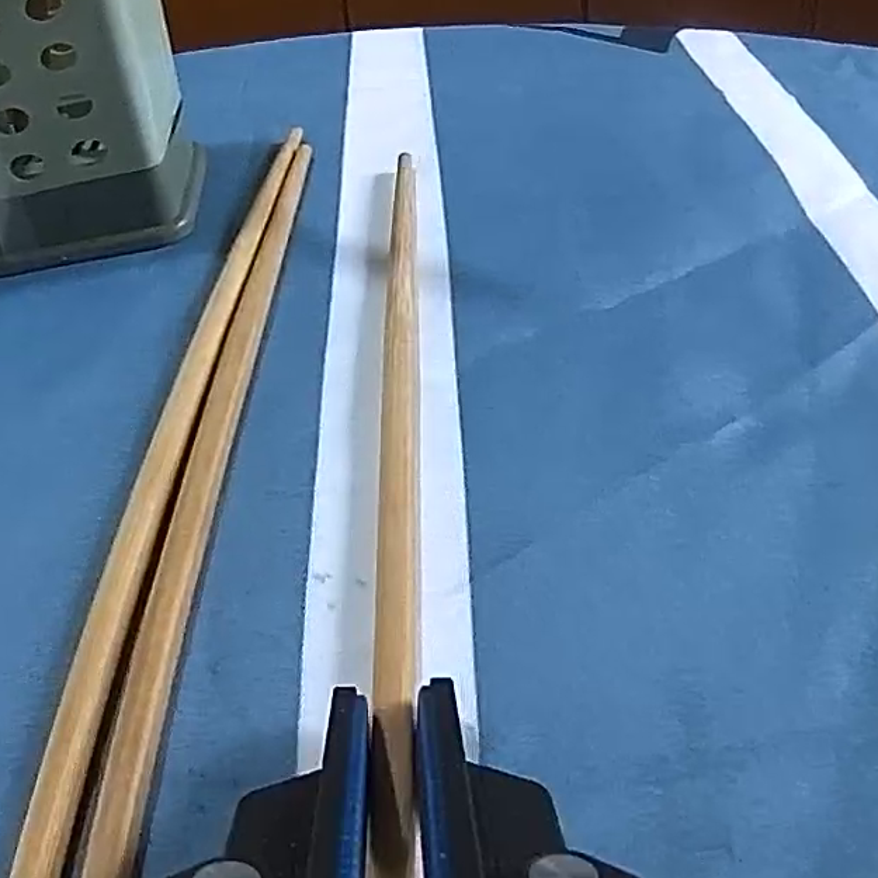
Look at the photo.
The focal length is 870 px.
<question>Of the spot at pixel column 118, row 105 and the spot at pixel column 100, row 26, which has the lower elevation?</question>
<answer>the spot at pixel column 118, row 105</answer>
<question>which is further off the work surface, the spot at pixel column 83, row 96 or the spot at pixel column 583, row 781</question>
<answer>the spot at pixel column 83, row 96</answer>
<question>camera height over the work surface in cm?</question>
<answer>roughly 11.9 centimeters</answer>
